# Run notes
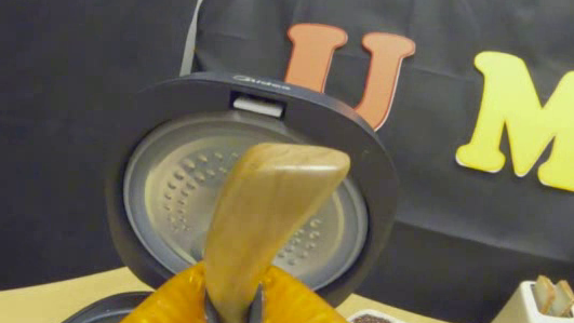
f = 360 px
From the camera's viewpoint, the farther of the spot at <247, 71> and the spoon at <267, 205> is the spot at <247, 71>.
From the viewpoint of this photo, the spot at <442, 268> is seventy-three centimetres away.
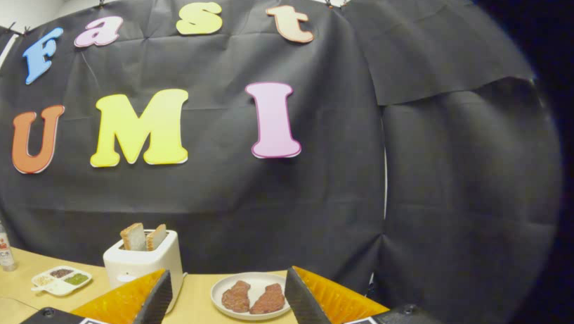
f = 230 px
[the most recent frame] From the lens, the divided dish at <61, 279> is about twenty-nine centimetres away.
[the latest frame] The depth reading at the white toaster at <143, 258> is thirty-two centimetres.
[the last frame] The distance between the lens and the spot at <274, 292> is forty-six centimetres.
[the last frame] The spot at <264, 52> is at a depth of eighty-one centimetres.
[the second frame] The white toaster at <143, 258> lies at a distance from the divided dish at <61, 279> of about thirty-six centimetres.
